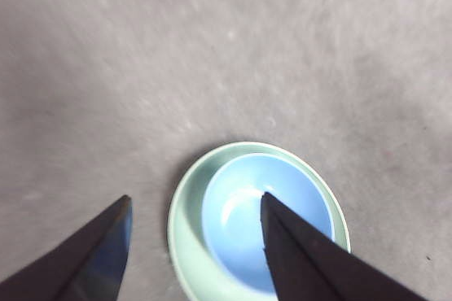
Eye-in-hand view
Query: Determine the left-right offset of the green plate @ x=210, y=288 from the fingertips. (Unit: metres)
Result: right: 0.012 metres
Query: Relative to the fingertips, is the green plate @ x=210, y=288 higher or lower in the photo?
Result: lower
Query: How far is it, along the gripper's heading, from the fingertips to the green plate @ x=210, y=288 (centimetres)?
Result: 18.1 centimetres
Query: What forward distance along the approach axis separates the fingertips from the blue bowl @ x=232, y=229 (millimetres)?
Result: 229 millimetres
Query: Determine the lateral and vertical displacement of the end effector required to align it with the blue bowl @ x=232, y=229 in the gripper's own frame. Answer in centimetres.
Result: right: 3.7 centimetres; down: 18.5 centimetres
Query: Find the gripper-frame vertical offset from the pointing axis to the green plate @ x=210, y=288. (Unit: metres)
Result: down: 0.219 metres
